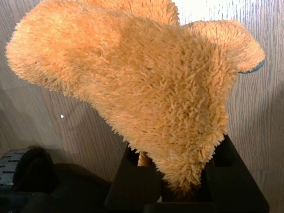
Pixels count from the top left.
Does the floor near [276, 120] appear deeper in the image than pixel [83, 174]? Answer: no
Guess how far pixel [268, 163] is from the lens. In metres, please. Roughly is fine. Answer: 0.51m
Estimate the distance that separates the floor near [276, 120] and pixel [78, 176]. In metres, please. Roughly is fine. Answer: 0.49m
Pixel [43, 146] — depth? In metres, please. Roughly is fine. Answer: 0.52m
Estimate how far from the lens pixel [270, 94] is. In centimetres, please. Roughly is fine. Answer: 43cm
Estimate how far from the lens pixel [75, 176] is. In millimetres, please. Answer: 525mm
